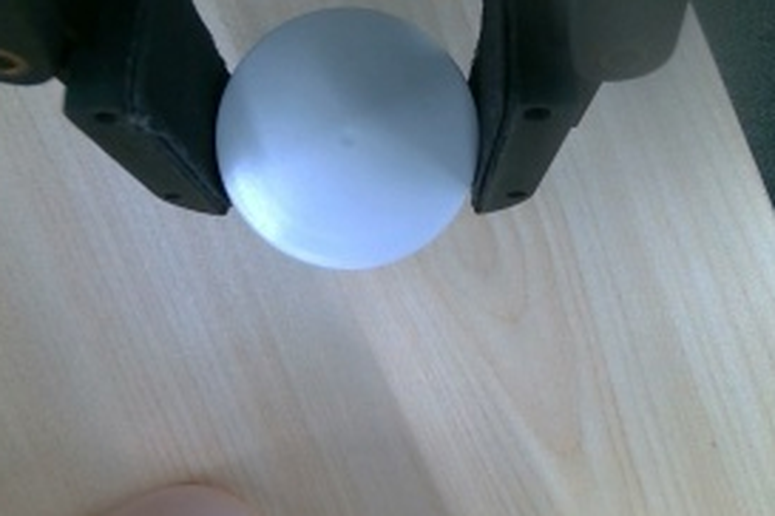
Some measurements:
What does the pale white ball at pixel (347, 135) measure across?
3.8 centimetres, roughly.
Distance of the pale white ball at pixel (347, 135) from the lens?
I'd say 8.7 centimetres.
